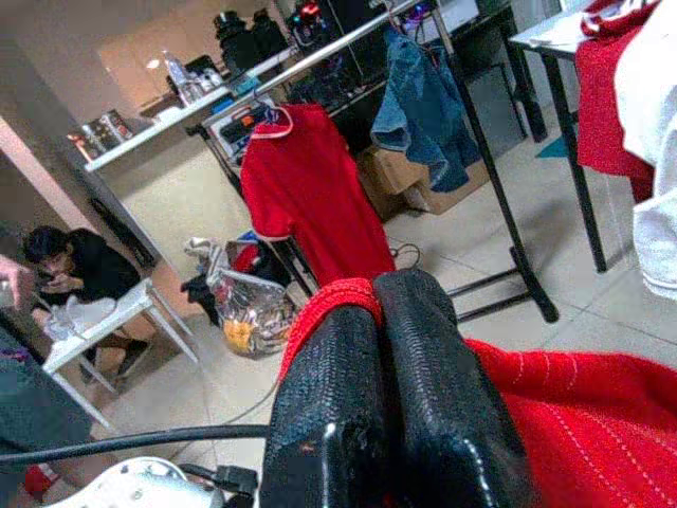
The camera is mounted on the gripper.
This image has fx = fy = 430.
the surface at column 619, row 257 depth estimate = 1142 millimetres.
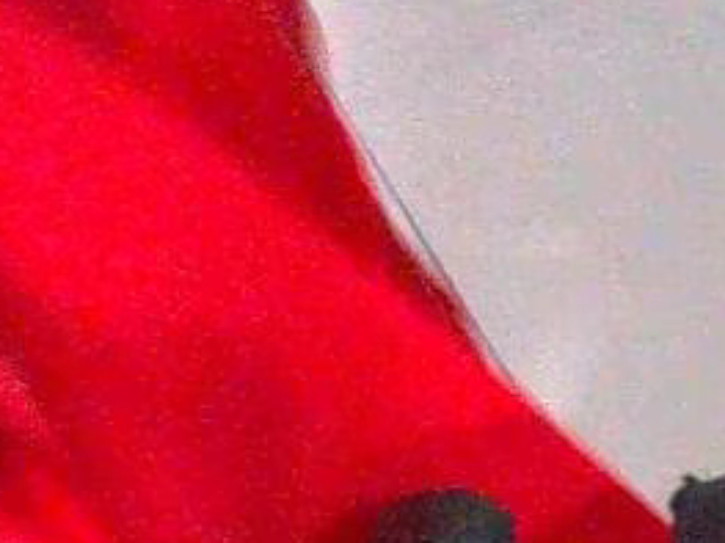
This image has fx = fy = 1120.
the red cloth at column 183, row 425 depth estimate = 104 millimetres.
